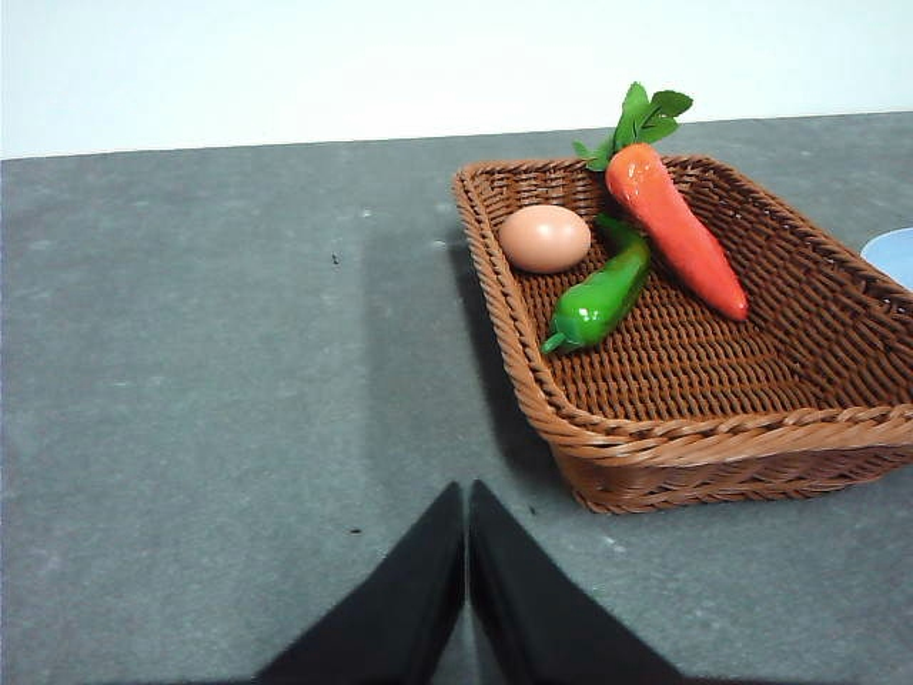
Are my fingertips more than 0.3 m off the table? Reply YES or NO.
NO.
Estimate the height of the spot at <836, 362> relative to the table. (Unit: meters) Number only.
0.028
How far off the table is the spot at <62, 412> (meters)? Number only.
0.000
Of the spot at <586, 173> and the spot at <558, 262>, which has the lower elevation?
spot at <558, 262>
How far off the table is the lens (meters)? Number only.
0.215
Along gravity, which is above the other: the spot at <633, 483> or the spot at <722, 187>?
spot at <722, 187>
